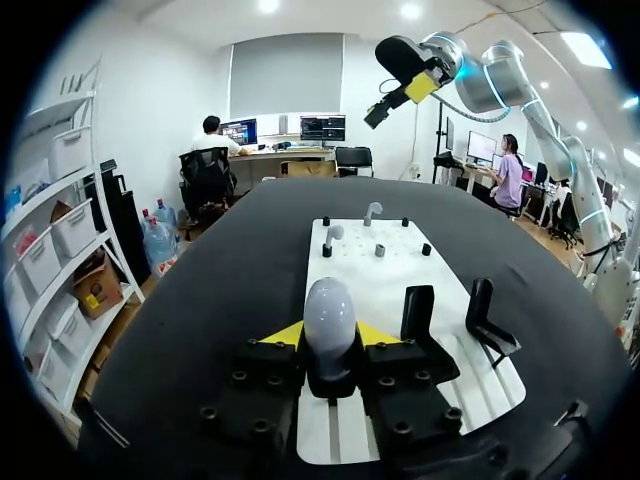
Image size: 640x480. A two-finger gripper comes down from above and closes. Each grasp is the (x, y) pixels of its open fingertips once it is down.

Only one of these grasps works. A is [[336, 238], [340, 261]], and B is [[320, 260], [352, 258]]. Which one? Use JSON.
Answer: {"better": "A", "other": "misses"}

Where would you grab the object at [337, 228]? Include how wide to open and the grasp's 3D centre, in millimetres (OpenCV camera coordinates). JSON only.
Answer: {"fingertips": [[310, 257], [352, 241]], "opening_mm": 58, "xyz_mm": [3, 6, 233]}

